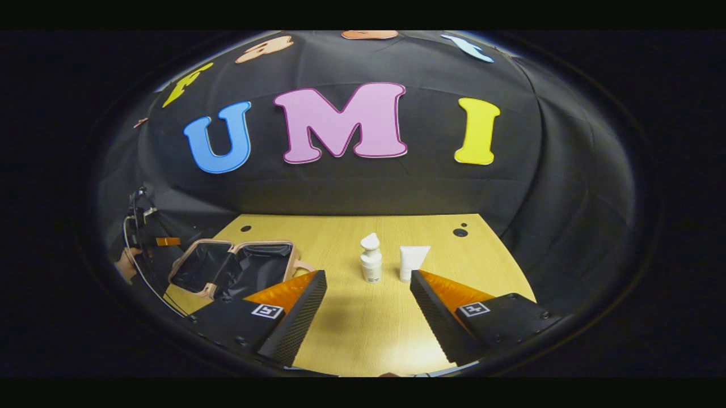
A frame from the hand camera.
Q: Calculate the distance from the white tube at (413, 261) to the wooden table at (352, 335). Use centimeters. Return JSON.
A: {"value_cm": 23.0}
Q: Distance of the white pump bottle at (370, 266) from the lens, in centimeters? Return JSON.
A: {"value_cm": 36.0}
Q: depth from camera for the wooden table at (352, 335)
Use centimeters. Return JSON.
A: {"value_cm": 27.6}
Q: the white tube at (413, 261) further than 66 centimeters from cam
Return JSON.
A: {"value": false}
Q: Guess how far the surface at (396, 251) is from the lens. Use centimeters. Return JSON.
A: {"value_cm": 50.0}
